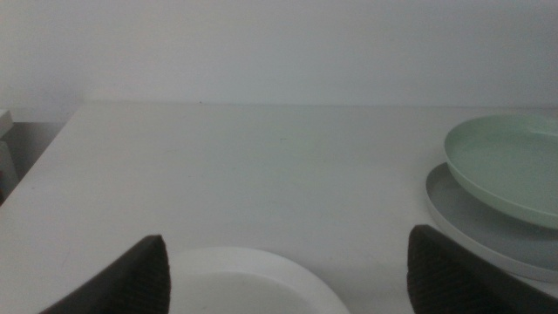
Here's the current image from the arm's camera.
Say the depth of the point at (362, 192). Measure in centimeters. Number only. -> 43.7
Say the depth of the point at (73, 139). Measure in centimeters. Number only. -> 51.7
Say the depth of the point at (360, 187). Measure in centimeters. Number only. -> 44.6
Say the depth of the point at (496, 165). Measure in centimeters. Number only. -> 46.0
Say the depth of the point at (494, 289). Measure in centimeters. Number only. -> 7.9
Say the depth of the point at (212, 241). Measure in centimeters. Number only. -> 35.8
